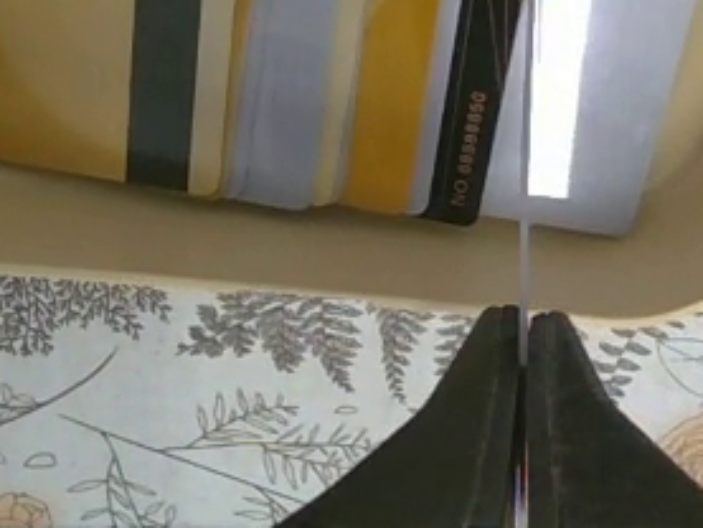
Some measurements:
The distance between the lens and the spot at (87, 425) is 11 inches.
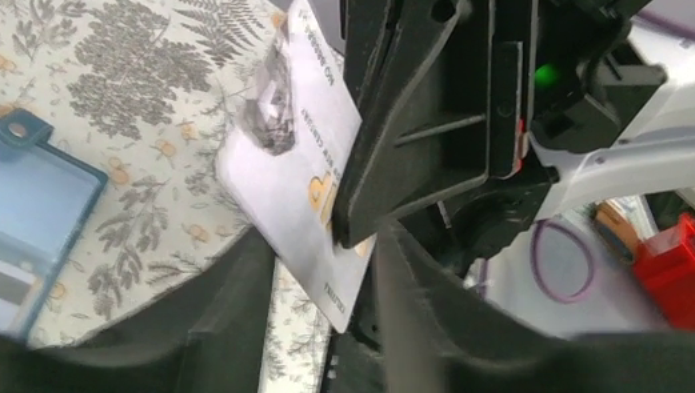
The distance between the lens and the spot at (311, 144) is 6 inches.
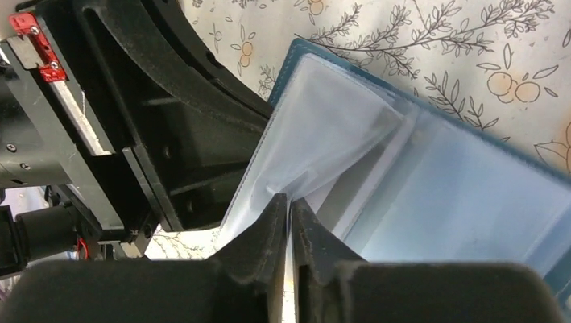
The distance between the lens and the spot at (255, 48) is 9 inches.
